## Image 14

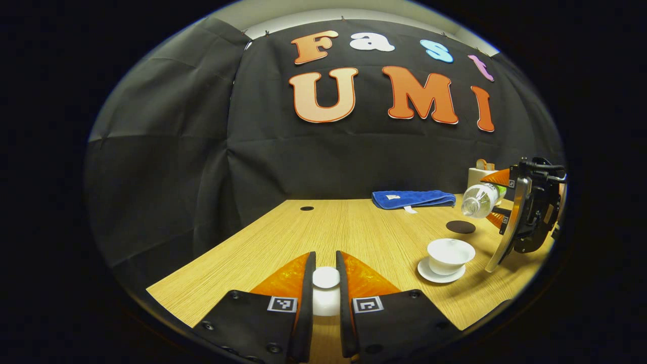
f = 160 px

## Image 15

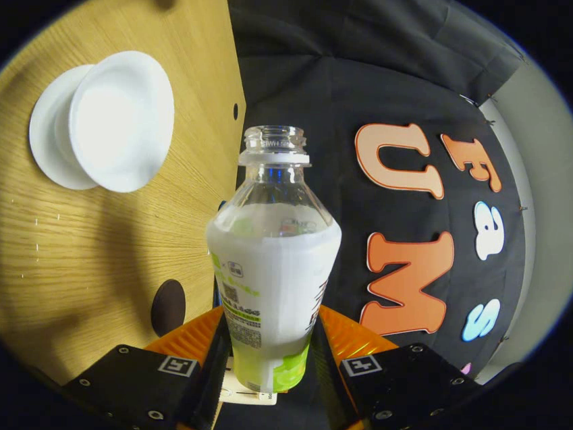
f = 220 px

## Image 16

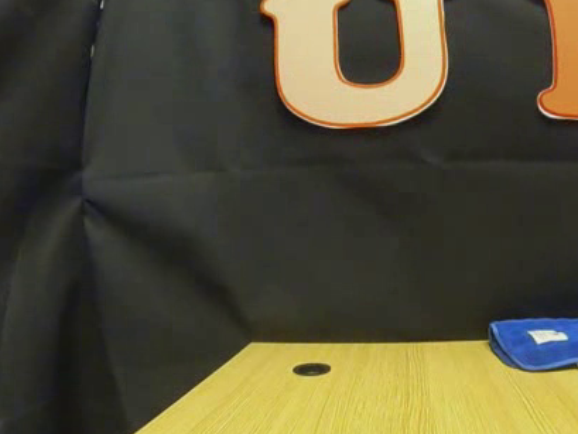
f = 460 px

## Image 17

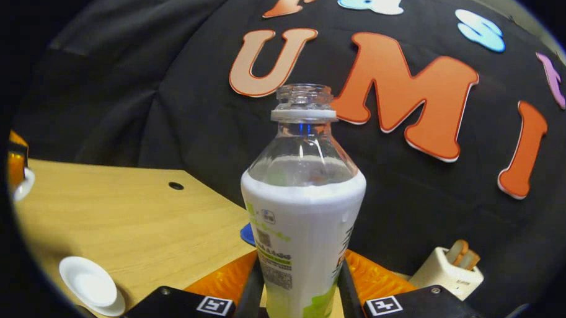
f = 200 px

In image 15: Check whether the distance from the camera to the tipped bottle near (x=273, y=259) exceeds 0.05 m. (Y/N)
Y
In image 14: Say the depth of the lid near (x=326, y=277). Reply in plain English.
0.104 m, roughly.
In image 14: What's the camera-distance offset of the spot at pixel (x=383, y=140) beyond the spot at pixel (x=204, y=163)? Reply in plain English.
My estimate is 0.154 m.
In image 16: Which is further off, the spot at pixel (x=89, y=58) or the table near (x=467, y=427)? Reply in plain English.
It's the spot at pixel (x=89, y=58).
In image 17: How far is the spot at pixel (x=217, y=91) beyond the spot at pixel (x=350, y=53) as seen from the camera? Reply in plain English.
Around 0.185 m, I think.
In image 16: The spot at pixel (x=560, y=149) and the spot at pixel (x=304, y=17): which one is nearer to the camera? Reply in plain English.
The spot at pixel (x=560, y=149), I think.
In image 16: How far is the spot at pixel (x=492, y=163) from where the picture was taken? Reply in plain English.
Somewhere near 0.671 m.
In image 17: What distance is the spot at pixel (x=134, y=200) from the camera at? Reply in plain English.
Around 0.364 m.
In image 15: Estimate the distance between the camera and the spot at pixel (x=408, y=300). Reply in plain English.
Somewhere near 0.461 m.
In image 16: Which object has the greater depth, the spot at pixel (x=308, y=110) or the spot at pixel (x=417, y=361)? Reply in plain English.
The farther one is the spot at pixel (x=308, y=110).
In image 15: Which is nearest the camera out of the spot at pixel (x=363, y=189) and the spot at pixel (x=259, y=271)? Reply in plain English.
The spot at pixel (x=259, y=271) is closer to the camera.
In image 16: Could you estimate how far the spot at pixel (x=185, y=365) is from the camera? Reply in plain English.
Roughly 0.761 m from the viewpoint.
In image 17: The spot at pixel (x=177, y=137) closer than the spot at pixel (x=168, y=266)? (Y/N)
N
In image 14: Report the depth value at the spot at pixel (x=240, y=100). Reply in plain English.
Its depth is about 0.623 m.
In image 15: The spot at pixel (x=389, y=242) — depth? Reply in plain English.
The spot at pixel (x=389, y=242) sits about 0.512 m away.
